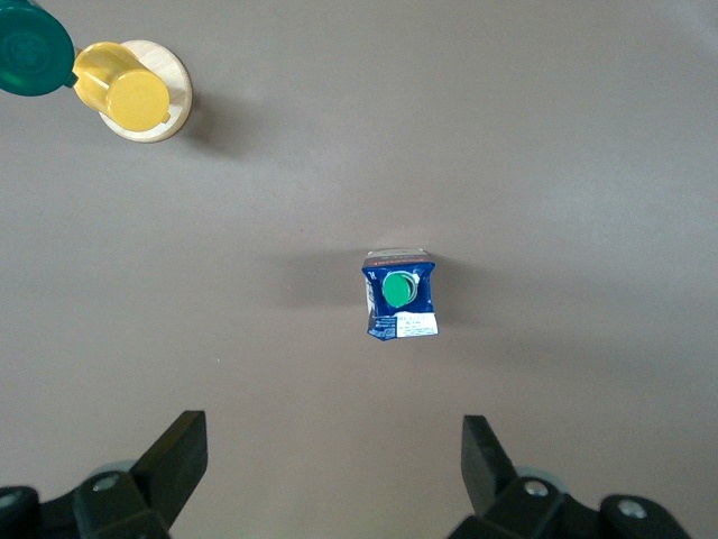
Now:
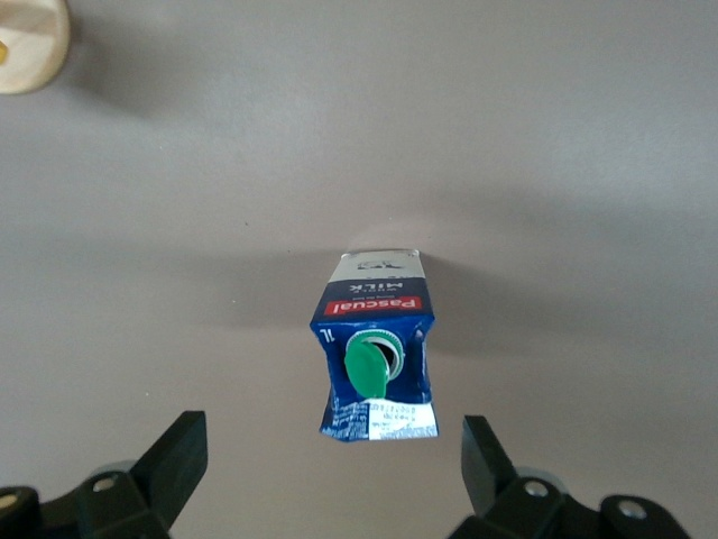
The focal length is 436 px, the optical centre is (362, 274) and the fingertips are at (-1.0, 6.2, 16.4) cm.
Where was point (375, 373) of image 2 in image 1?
[402, 290]
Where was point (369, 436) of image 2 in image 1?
[397, 335]
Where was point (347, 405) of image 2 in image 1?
[383, 316]
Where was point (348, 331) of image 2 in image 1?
[384, 273]
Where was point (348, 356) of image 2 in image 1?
[384, 286]
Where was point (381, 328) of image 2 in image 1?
[404, 270]
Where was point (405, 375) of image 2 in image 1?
[418, 299]
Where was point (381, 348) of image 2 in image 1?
[405, 279]
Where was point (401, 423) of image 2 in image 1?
[416, 326]
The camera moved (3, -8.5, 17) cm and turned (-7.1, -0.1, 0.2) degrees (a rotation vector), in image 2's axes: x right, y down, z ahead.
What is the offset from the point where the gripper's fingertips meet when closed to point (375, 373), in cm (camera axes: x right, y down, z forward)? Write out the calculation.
Match in image 1: (402, 290)
Lens distortion: small
Without the rotation = (402, 290) rotated by (7.1, 0.1, -0.2) degrees = (403, 236)
Parallax in y = 236 - 373 = -137 px
Pixels from centre = 236 - 274 = -38 px
Depth = (focal length * move down - pixels from centre * move ahead) / parallax = (436 * (-8.5) - (-38) * 17) / (-137) = (-3706 - (-646)) / (-137) = -3060 / (-137) = 22.3 cm
Right of the camera = (x - centre x) * depth / focal length = (375 - 362) * 22.3 / 436 = 0.7 cm
Down from the camera = (y - centre y) * depth / focal length = (373 - 274) * 22.3 / 436 = 5.1 cm
From the fingertips = (right, down, depth) - fingertips = (0.7, 5.1, 22.3) - (-1.0, 6.2, 16.4) = (1.7, -1.1, 5.9) cm
Between the fingers? no
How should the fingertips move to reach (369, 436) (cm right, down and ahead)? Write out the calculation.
Match in image 1: (397, 335)
Lens distortion: small
Without the rotation = (397, 335) rotated by (7.1, 0.1, -0.2) degrees = (398, 280)
Parallax in y = 280 - 436 = -156 px
Pixels from centre = 280 - 274 = 6 px
Depth = (focal length * move down - pixels from centre * move ahead) / parallax = (436 * (-8.5) - 6 * 17) / (-156) = (-3706 - 102) / (-156) = -3808 / (-156) = 24.4 cm
Right of the camera = (x - centre x) * depth / focal length = (369 - 362) * 24.4 / 436 = 0.4 cm
Down from the camera = (y - centre y) * depth / focal length = (436 - 274) * 24.4 / 436 = 9.1 cm
From the fingertips = (right, down, depth) - fingertips = (0.4, 9.1, 24.4) - (-1.0, 6.2, 16.4) = (1.4, 2.9, 8.0) cm
Between the fingers? no
